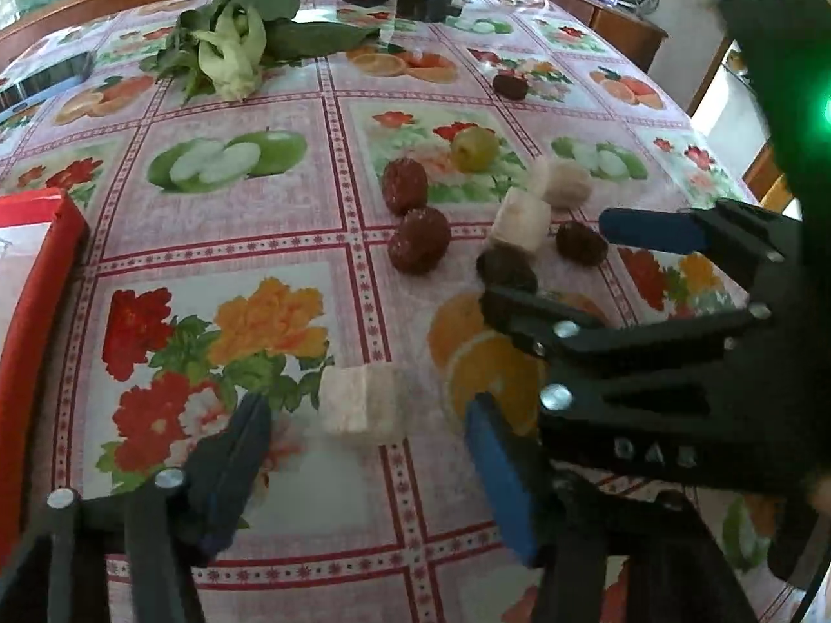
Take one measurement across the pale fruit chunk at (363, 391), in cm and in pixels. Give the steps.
Actual size ≈ 2.1 cm
Endpoints: (363, 364), (363, 439)
Apparent size = 439 - 364 = 75 px
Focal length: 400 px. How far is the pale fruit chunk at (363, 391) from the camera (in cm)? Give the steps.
Distance = focal length × actual size / apparent size = 400 × 2.1 / 75 = 11.2 cm
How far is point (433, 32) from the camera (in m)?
0.324
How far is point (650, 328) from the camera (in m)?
0.085
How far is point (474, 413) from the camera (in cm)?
10.9
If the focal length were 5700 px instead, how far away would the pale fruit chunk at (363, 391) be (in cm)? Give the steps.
Distance = focal length × actual size / apparent size = 5700 × 2.1 / 75 = 159.6 cm
